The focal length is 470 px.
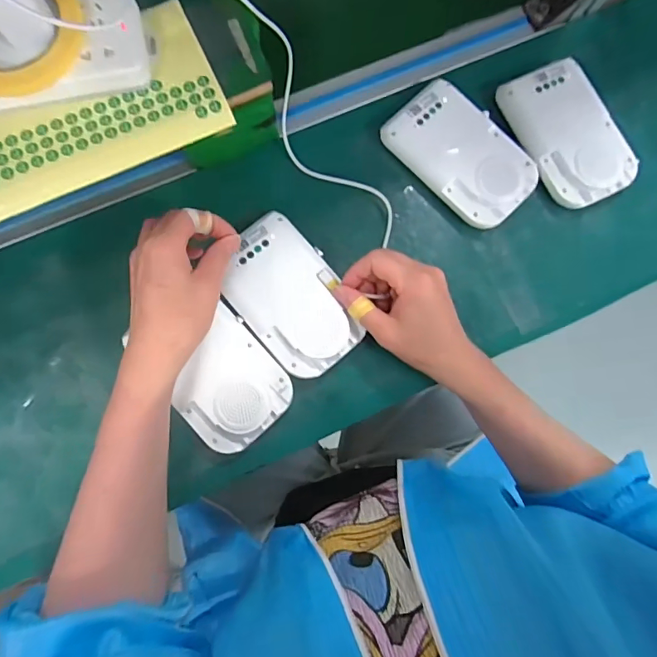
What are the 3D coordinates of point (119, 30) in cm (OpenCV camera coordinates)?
(-15.8, -22.6, 34.9)

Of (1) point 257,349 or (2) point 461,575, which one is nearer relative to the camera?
(2) point 461,575

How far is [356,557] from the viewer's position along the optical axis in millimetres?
363

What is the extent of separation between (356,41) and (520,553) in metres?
0.647

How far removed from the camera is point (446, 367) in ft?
1.343

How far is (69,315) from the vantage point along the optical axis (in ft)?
1.500

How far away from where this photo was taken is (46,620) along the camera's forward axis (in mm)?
333

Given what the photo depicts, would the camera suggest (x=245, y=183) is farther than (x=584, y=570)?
Yes

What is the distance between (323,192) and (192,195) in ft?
0.441

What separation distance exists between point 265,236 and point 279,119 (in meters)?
0.122

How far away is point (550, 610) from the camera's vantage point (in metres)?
0.263

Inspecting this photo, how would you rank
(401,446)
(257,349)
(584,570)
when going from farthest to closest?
(401,446) → (257,349) → (584,570)

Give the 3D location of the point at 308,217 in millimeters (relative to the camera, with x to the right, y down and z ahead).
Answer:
(-21, -117, 492)

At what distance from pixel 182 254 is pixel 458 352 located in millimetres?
247

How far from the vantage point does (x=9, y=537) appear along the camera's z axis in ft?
1.397

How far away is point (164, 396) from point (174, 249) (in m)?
0.112

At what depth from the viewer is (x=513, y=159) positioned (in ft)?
1.534

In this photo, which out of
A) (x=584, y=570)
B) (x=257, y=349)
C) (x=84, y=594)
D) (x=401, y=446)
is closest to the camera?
(x=584, y=570)

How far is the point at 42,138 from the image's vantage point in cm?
36.3

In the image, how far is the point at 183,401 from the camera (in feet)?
1.404

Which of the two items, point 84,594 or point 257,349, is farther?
point 257,349

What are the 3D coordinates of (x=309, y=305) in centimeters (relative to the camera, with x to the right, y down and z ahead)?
(-1.8, -2.2, 44.6)

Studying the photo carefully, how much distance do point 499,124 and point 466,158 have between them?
0.056 meters
